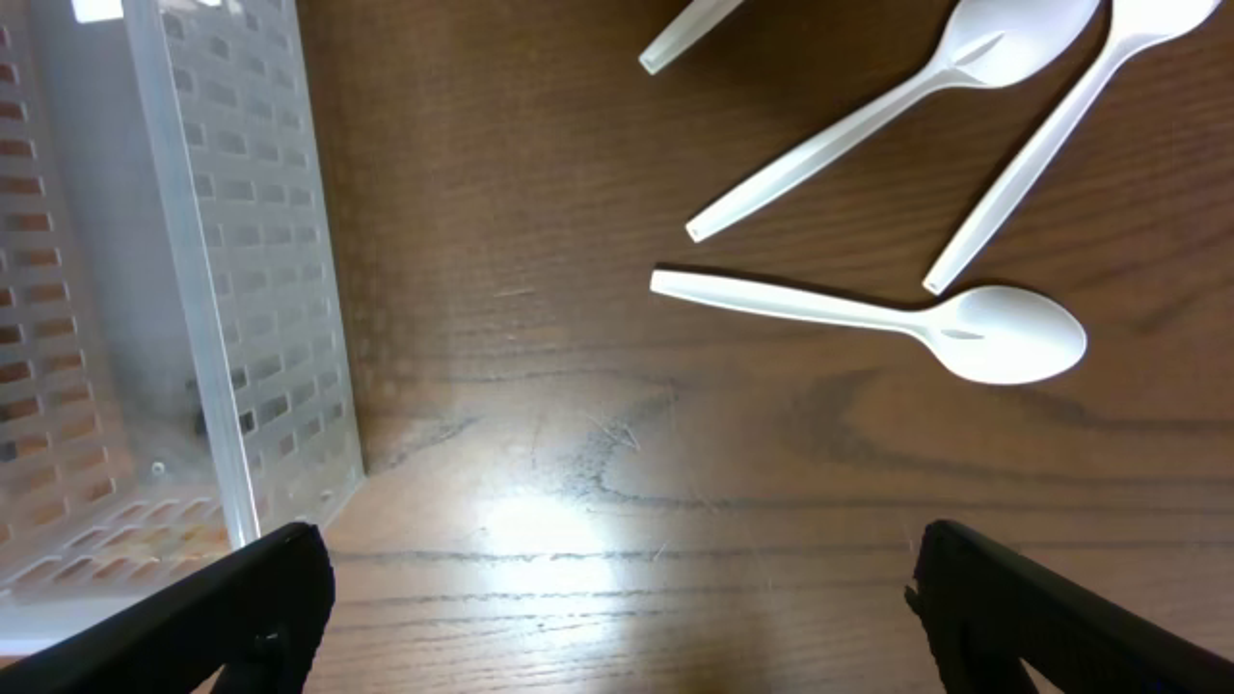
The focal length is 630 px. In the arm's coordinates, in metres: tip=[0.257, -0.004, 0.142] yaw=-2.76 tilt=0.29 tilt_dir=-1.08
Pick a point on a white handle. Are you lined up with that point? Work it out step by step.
White handle: pixel (725, 292)
Spot straight below the gripper: (626, 376)
Offset right in the image ≈ 0.038 m
Offset up in the image ≈ 0.033 m
Image right, in the arm's axes = (cos(yaw), sin(yaw)) = (cos(-2.76), sin(-2.76)) = (-0.928, -0.372)
Image up, in the arm's axes = (-sin(yaw), cos(yaw)) = (0.372, -0.928)
Move = offset right × image right + offset up × image up = 0.038 × (-0.928, -0.372) + 0.033 × (0.372, -0.928) = (-0.023, -0.045) m
Goal = tip + move = (0.257, -0.004) + (-0.023, -0.045) = (0.234, -0.049) m
Length of the move = √((-0.023)² + (-0.045)²) = 0.051 m
Lined up (within 0.02 m)? 0.051 ≥ 0.02, so no
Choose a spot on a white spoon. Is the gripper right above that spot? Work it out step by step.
White spoon: pixel (1132, 37)
Spot straight below the gripper: (626, 376)
Offset right in the image ≈ 0.176 m
Offset up in the image ≈ 0.123 m
Image right, in the arm's axes = (cos(yaw), sin(yaw)) = (cos(-2.76), sin(-2.76)) = (-0.928, -0.372)
Image up, in the arm's axes = (-sin(yaw), cos(yaw)) = (0.372, -0.928)
Move = offset right × image right + offset up × image up = 0.176 × (-0.928, -0.372) + 0.123 × (0.372, -0.928) = (-0.118, -0.180) m
Goal = tip + move = (0.257, -0.004) + (-0.118, -0.180) = (0.139, -0.184) m
Length of the move = √((-0.118)² + (-0.180)²) = 0.215 m
Lined up (within 0.02 m)? 0.215 ≥ 0.02, so no
